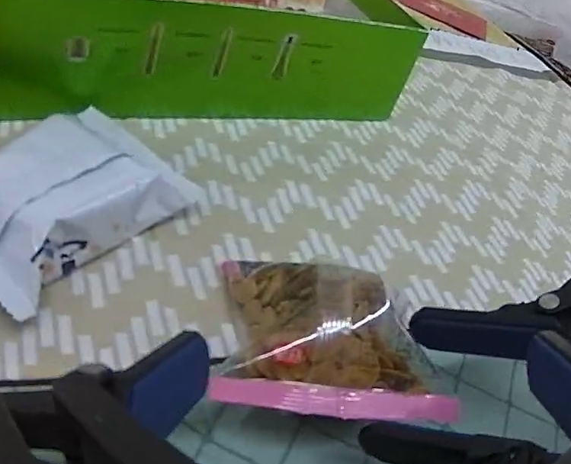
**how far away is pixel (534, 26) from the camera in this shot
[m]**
1.053

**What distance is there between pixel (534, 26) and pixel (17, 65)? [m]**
1.096

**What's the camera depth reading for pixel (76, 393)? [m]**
0.090

